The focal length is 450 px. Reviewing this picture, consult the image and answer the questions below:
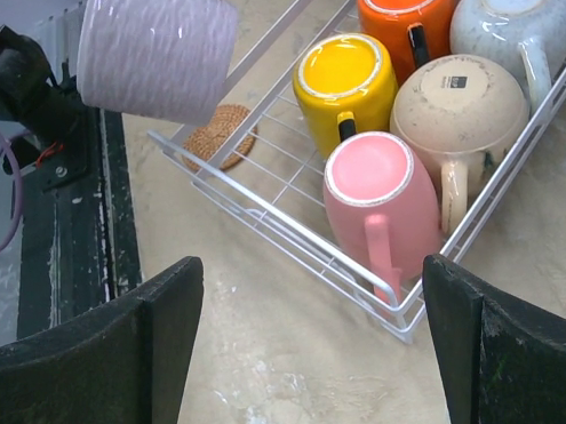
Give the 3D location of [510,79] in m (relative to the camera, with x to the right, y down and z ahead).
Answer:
(0.161, -0.094, 0.306)

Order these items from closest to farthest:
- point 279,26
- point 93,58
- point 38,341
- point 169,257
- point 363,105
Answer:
point 38,341
point 93,58
point 363,105
point 279,26
point 169,257

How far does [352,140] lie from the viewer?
29.9cm

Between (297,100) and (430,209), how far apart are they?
0.145 m

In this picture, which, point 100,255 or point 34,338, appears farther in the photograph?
point 100,255

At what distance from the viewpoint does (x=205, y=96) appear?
30.2 cm

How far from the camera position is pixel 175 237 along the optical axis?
19.89 inches

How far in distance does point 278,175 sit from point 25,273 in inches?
12.62

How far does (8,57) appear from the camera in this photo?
1.731 feet

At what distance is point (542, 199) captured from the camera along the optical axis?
385mm

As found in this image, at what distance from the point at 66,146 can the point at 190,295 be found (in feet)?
1.846

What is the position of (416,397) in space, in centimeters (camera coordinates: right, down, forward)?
(10.6, 14.7, 34.8)

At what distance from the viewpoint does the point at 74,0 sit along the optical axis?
795 mm

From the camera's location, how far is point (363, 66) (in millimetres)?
354

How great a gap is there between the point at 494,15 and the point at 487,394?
330mm

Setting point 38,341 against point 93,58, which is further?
point 93,58

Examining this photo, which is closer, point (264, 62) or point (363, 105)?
point (363, 105)

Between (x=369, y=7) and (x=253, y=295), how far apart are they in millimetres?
283

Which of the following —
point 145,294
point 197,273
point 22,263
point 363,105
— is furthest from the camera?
point 22,263

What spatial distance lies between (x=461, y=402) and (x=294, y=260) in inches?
13.20

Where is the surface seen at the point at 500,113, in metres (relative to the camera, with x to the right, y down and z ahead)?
(0.149, -0.067, 0.297)

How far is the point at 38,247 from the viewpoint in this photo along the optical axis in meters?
0.557

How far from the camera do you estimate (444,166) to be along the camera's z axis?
0.311 meters
